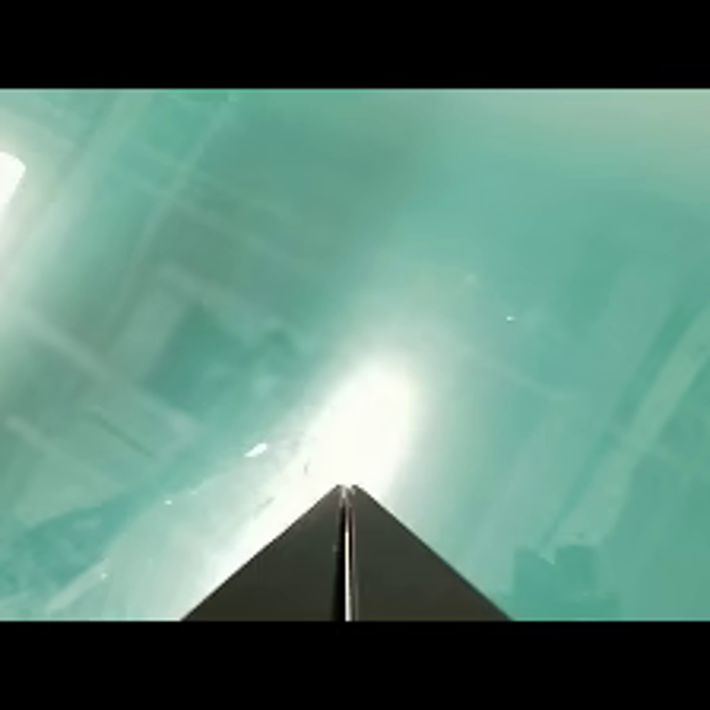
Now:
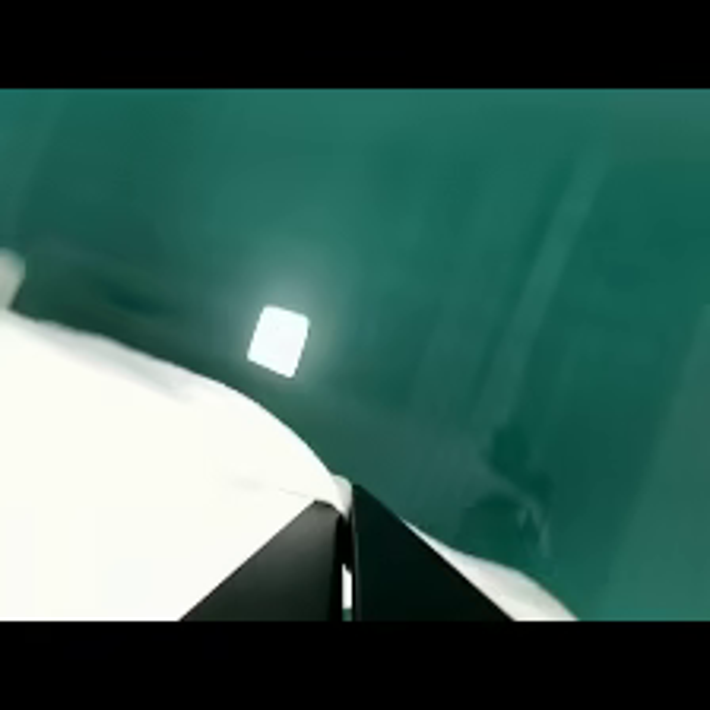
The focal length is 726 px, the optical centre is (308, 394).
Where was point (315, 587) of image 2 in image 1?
on the gripper
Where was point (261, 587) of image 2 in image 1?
on the gripper
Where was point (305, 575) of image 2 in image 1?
on the gripper
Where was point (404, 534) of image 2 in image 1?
on the gripper
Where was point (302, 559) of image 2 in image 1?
on the gripper
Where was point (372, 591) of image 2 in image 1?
on the gripper
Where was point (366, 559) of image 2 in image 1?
on the gripper
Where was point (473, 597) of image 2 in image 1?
on the gripper
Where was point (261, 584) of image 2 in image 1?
on the gripper
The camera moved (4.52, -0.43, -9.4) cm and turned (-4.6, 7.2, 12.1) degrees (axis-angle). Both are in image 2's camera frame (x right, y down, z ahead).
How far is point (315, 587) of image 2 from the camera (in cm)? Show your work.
Same point in image 1: it moves with the camera, so can't triangulate
Estimated depth ≈ 11.7 cm
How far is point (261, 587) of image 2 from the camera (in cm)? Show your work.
Same point in image 1: it moves with the camera, so can't triangulate
Estimated depth ≈ 11.3 cm
